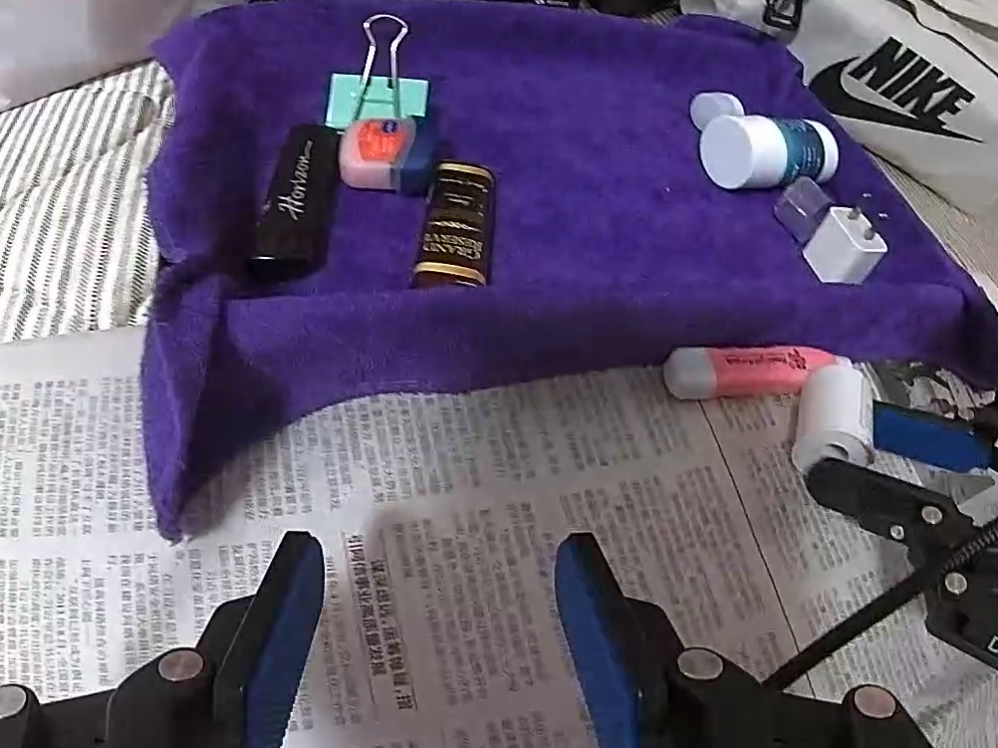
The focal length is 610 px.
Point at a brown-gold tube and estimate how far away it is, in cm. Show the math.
Position in the image: (454, 224)
Edge pixels: (423, 223), (492, 232)
Span in the image = sqrt((492 - 423)**2 + (232 - 223)**2) = 70 px
Actual span ~ 2.4 cm
Distance from the camera = focal length * actual span / span in the image = 610 * 2.4 / 70 = 20.9 cm
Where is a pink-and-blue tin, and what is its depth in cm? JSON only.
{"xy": [374, 154], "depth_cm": 21.1}
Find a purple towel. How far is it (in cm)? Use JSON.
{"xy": [578, 257], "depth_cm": 21.8}
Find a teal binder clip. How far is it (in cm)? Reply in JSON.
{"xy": [378, 95], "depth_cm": 23.7}
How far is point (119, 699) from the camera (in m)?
0.065
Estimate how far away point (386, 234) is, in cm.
21.3
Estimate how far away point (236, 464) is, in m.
0.164
